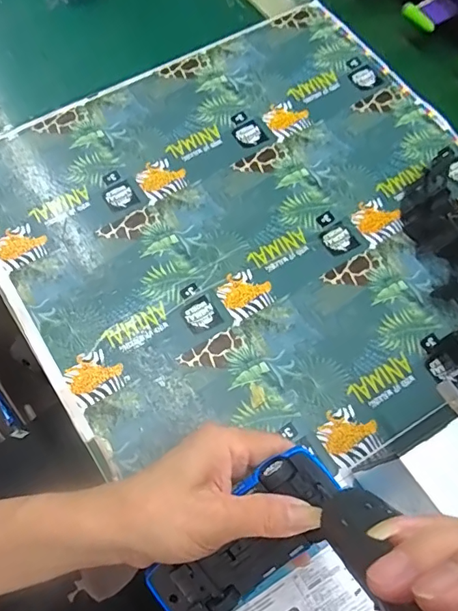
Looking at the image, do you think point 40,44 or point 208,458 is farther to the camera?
point 40,44

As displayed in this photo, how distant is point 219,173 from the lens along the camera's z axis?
1.529 feet

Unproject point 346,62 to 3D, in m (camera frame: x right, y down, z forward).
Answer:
(0.120, -0.254, 0.546)

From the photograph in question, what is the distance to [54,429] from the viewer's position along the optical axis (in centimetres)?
56.2

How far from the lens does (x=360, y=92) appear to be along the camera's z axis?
1.740 feet

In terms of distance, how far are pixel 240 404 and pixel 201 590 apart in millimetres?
137

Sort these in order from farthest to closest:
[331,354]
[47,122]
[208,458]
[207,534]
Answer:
1. [47,122]
2. [331,354]
3. [208,458]
4. [207,534]

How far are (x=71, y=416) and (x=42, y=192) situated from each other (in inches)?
8.50

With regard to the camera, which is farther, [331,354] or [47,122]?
[47,122]

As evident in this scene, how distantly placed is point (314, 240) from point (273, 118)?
145mm

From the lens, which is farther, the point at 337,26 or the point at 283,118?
the point at 337,26

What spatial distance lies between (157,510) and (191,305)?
0.19m

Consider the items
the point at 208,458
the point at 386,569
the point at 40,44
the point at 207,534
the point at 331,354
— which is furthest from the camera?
the point at 40,44

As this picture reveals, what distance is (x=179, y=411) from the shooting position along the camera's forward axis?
35.8cm

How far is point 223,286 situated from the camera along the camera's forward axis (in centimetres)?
41.1

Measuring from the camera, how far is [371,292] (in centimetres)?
42.6

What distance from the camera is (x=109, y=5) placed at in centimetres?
55.8

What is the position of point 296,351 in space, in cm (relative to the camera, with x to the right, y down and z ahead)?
(5.3, 4.0, 39.4)

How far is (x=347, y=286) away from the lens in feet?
1.40

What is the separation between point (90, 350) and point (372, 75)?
41.5cm

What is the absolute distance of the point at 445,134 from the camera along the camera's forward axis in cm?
51.3

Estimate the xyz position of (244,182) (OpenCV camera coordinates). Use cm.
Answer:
(1.2, -11.4, 46.5)

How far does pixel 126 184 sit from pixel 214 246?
0.353 feet
